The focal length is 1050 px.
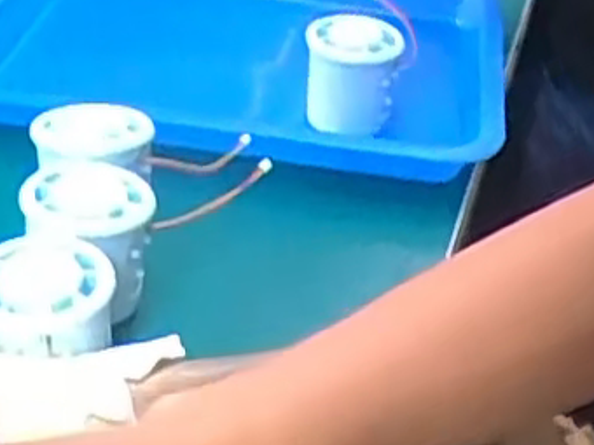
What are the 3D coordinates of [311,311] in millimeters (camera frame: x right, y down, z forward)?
(9, 51, 602)

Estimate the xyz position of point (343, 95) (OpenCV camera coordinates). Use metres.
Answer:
(0.027, -0.074, 0.610)

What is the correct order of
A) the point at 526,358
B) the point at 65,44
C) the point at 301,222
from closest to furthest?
the point at 526,358
the point at 301,222
the point at 65,44

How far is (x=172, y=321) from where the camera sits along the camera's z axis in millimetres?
580

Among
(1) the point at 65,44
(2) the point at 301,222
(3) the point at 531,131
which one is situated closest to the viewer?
(2) the point at 301,222

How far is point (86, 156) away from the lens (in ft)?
1.604

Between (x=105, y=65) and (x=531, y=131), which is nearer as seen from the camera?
(x=105, y=65)

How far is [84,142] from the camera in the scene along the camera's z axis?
0.498m

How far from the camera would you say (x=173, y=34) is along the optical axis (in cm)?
83.7

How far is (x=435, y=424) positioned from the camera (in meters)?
0.358

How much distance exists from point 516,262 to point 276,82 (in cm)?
53.7

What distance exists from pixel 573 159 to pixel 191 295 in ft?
2.175

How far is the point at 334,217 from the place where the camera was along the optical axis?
1.925ft

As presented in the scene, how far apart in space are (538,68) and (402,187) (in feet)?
1.547

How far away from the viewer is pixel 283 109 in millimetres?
947

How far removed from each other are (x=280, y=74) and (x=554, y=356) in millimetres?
557

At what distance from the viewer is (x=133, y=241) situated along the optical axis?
463 mm

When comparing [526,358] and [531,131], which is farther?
[531,131]

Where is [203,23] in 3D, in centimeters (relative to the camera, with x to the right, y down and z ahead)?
(-7.2, -15.5, 82.6)

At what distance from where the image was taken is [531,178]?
1087 millimetres

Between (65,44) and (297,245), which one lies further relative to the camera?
(65,44)

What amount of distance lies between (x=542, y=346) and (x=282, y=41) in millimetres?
524

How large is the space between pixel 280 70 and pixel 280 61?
1.3cm
